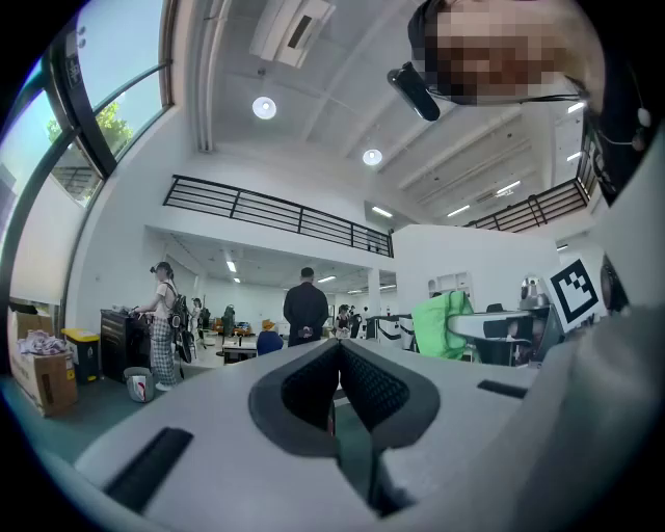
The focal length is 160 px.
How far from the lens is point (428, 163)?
408.4 cm

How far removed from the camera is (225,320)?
3.83 metres

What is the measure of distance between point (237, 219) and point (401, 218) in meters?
5.38

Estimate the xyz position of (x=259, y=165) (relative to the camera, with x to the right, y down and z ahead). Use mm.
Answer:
(-1895, -2478, 3355)

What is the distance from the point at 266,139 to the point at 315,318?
14.973 feet

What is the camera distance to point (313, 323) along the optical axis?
177.2 centimetres

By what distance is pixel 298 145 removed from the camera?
3.82m

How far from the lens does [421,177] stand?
4.70 metres

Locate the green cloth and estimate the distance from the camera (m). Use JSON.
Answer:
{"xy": [443, 324], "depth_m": 0.174}

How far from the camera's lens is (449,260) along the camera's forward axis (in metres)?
3.18

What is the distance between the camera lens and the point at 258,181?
3.26 m

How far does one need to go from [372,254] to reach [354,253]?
0.64m

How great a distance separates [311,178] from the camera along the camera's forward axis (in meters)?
4.06

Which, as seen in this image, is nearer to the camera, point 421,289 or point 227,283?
point 421,289

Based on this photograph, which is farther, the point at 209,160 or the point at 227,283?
the point at 227,283

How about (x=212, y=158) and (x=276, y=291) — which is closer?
(x=212, y=158)

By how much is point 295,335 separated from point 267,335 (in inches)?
34.09

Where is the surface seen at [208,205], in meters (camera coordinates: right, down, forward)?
(-2.578, -1.199, 2.588)
